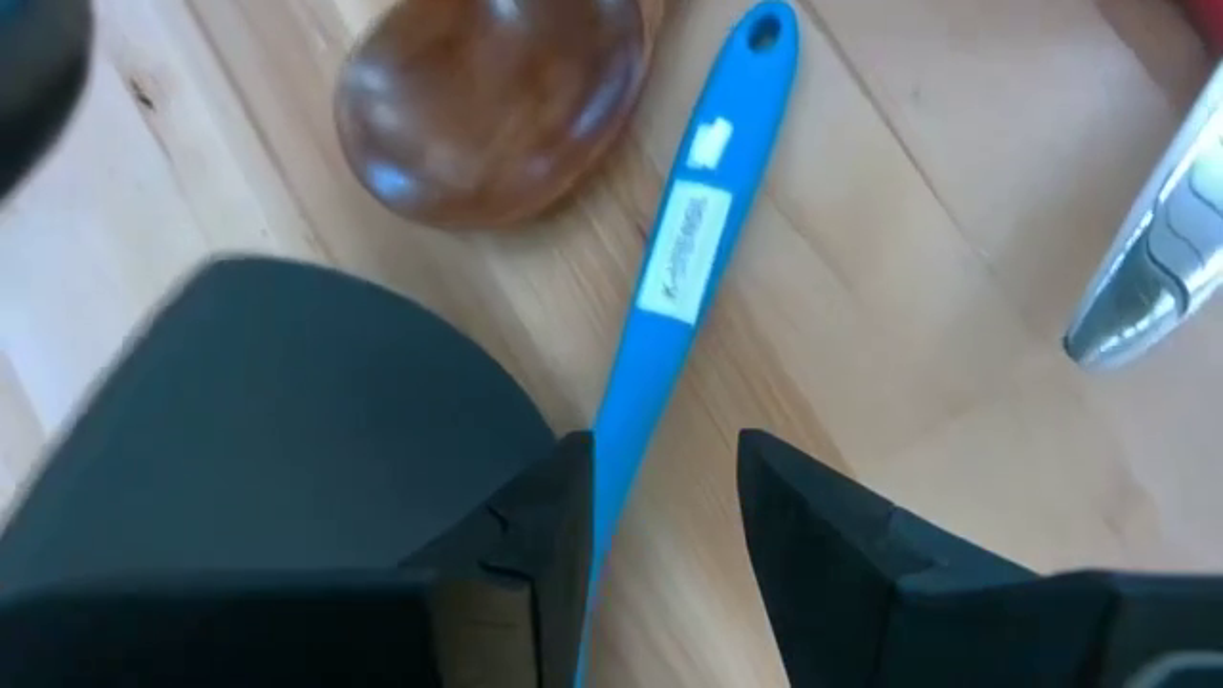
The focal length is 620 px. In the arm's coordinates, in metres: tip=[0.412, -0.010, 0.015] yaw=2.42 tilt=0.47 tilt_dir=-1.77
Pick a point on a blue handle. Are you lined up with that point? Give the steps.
Blue handle: at (673, 268)
Spot straight below the gripper: (690, 444)
Gap right in the picture ≈ -0.001 m
Gap up in the picture ≈ 0.035 m
Picture right, in the arm's axes = (cos(yaw), sin(yaw)) = (cos(2.42), sin(2.42)) = (-0.751, 0.661)
Picture up, in the arm's axes = (-sin(yaw), cos(yaw)) = (-0.661, -0.751)
Move = gap right · picture right + gap up · picture up = -0.001 · (-0.751, 0.661) + 0.035 · (-0.661, -0.751) = (-0.022, -0.027) m
Target = tip + move = (0.412, -0.010) + (-0.022, -0.027) = (0.390, -0.037) m
Length of the move = √((-0.022)² + (-0.027)²) = 0.035 m
Lined up (within 0.02 m)? 0.035 ≥ 0.02, so no
